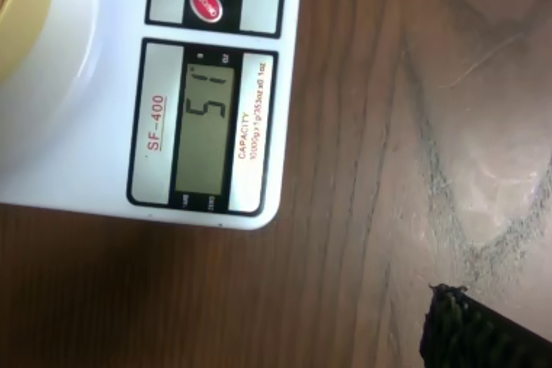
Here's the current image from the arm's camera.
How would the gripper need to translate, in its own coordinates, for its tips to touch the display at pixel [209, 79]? Right by 0.1 centimetres / up by 1.3 centimetres / forward by 11.9 centimetres
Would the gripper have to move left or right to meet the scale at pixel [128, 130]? Left
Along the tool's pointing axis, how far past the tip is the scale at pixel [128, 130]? 10.8 centimetres
